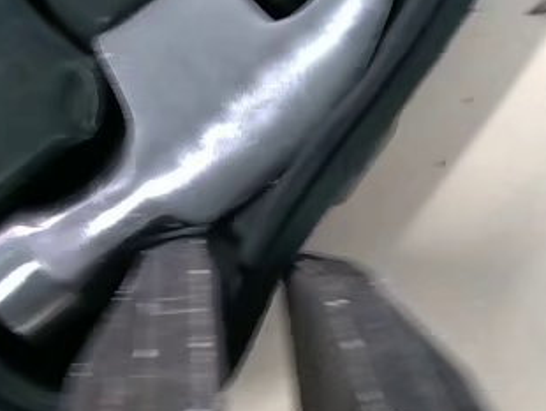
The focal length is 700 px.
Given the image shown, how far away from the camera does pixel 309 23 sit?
10.5cm

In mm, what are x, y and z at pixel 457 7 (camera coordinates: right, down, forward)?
(27, -29, 108)

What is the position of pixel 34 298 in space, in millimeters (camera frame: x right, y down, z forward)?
(-37, 15, 105)

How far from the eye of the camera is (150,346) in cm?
7.4

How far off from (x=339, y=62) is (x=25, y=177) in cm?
5.4

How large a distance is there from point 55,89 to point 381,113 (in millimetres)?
52

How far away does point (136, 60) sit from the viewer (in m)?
0.111

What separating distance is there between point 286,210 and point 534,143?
1.67 inches

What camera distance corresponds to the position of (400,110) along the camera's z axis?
4.39 inches

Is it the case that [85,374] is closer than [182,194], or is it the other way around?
[85,374]

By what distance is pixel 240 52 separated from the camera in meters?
0.110

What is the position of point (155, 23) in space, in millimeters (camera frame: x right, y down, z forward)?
(-19, -29, 111)

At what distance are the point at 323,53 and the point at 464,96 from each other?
1.08 inches

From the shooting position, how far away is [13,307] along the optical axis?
0.106 meters

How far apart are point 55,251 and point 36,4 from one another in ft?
0.139

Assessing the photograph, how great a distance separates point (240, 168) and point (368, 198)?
2.4 centimetres

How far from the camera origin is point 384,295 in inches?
3.69

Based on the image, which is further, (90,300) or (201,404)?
(90,300)

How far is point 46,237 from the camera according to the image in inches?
4.13

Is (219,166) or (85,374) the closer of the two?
(85,374)

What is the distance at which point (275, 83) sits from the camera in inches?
4.18
